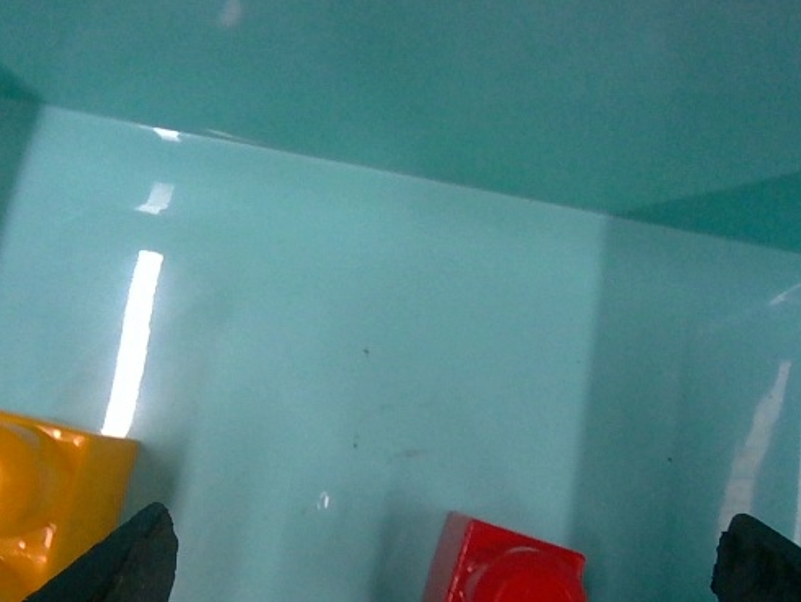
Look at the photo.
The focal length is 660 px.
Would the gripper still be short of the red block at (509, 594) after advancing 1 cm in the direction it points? Yes.
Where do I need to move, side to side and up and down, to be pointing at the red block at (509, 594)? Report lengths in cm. 1.9 cm right / 4.1 cm down.
